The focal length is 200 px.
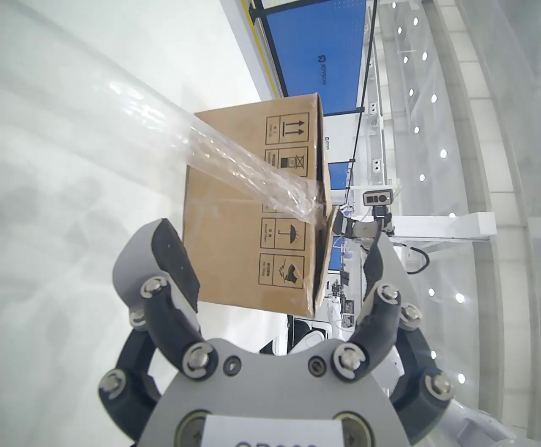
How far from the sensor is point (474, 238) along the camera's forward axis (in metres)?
4.294

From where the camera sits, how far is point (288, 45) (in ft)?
6.745

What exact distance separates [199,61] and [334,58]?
8.368ft

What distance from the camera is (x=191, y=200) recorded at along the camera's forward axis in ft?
0.801

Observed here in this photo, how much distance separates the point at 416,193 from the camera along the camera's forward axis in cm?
576.2

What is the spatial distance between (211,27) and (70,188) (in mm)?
313

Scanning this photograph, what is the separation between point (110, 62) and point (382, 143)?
6.799 meters

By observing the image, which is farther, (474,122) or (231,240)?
(474,122)

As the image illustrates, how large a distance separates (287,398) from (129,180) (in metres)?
0.204

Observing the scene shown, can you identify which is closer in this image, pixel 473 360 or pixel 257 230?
pixel 257 230

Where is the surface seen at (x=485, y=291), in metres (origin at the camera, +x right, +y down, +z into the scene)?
(4.714, 1.514, 4.160)

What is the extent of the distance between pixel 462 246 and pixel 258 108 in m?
6.622

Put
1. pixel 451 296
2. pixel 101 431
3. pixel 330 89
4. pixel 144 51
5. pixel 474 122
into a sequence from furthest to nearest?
pixel 451 296, pixel 474 122, pixel 330 89, pixel 144 51, pixel 101 431

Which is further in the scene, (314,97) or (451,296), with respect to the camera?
(451,296)

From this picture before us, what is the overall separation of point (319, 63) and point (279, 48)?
0.475 metres

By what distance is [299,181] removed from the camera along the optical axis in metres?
0.201

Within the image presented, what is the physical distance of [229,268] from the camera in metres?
0.223

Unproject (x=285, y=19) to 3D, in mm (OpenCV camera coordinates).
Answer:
(94, -1950, 1816)

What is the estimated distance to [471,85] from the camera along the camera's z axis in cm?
401.6

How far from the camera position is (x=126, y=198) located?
176mm

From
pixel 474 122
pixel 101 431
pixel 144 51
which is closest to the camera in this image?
pixel 101 431

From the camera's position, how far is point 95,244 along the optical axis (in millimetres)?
152

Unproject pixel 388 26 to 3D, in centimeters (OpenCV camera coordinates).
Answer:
(322.7, -561.7, 527.9)
